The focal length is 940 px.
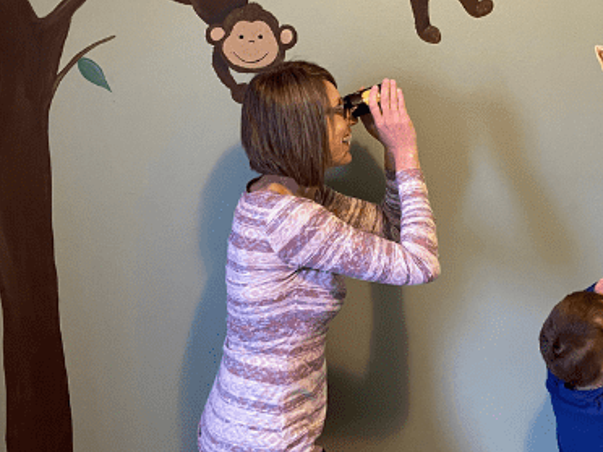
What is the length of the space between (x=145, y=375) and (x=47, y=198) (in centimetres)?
50

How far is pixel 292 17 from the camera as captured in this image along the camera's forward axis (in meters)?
2.29

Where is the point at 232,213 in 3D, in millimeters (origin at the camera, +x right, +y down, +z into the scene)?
(-170, -34, 2410)

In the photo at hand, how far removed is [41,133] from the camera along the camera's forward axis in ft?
7.94

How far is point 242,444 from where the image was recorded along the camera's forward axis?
211cm

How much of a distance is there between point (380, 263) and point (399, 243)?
0.32 feet

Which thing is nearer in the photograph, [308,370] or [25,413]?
[308,370]

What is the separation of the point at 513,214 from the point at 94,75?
3.57 feet

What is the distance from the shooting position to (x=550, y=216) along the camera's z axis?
2.30 m

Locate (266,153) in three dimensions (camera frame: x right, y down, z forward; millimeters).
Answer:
(-73, -157, 2041)

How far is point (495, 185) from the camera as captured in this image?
2.31 m

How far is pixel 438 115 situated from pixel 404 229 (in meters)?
0.40

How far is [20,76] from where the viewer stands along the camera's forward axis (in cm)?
240

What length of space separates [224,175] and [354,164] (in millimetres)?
322

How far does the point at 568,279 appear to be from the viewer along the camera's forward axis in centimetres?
231

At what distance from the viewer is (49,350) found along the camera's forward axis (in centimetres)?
250

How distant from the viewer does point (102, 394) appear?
2.51 m

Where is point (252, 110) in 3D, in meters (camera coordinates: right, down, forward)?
(-0.11, -0.25, 2.05)

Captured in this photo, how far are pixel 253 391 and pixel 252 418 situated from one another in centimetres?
6
